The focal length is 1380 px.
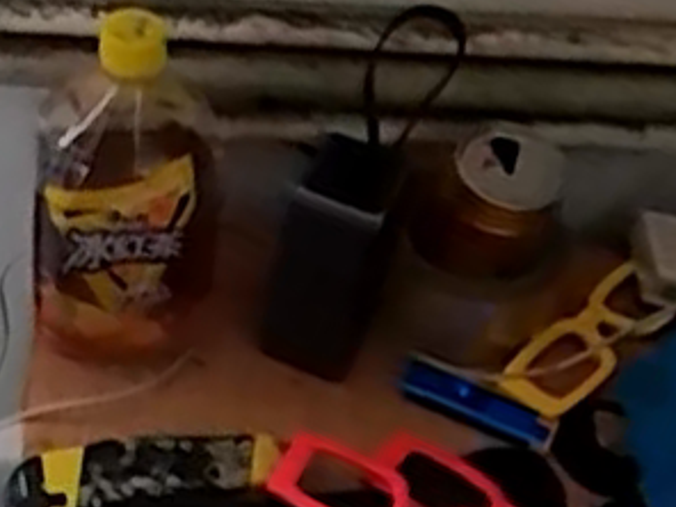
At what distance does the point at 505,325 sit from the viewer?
31.90 inches

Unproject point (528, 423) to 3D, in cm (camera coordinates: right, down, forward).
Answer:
(10.0, 9.2, 76.6)

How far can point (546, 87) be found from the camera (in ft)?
2.594

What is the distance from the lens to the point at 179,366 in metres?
0.762

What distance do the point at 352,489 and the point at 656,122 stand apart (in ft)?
0.903

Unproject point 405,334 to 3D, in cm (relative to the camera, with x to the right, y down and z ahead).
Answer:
(3.6, 4.6, 79.5)

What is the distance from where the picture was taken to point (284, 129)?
78.1cm

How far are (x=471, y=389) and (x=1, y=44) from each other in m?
0.315

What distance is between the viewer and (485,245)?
0.747 meters

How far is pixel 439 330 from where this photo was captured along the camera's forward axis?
784 mm

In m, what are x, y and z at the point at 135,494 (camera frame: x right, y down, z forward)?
(-0.101, 0.121, 0.686)

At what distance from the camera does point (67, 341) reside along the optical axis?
2.435ft

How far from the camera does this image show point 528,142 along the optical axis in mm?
758

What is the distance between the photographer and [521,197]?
73.9cm
